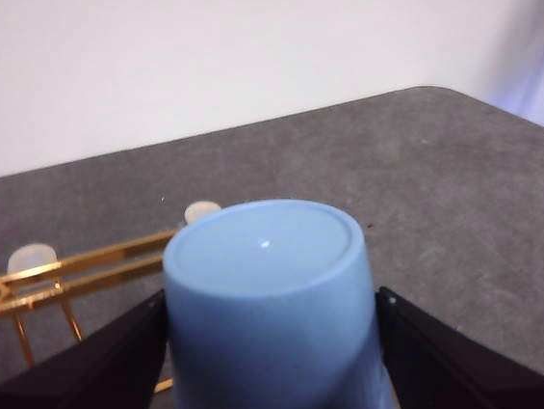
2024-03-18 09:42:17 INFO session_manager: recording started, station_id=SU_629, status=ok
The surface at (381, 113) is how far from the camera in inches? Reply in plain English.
It's 29 inches away.
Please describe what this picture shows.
A blue, cup-like object with its flat, round end facing up is between two dark gripper fingers, near a gold-coloured wire rack on a dark grey surface.
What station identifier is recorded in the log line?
The station identifier is SU_629.
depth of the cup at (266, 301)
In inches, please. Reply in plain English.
It's 4 inches away.
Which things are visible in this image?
Blue cup, gold-coloured rack, gripper fingers, grey surface, white wall
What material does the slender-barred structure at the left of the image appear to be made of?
It appears to be made of metal.
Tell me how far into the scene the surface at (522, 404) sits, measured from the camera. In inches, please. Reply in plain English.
Its depth is about 3 inches.
